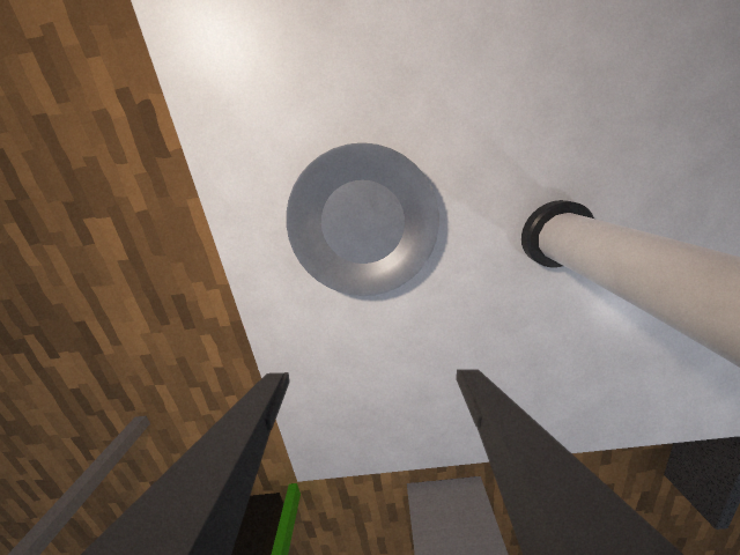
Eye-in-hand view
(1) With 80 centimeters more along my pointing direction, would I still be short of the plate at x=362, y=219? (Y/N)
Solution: N
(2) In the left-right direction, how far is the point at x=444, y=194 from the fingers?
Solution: To line the gripper up with the point at x=444, y=194, it needs to move 9.9 centimeters right.
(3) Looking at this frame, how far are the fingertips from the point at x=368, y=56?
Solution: The separation between the fingertips and the point at x=368, y=56 measures 36.8 centimeters.
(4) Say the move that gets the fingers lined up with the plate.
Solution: The gripper is lined up with the plate once it moves 1.0 centimeters left and 1.2 centimeters up.
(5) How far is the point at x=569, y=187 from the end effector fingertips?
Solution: The point at x=569, y=187 is located 41.2 centimeters from the end effector's fingertips.
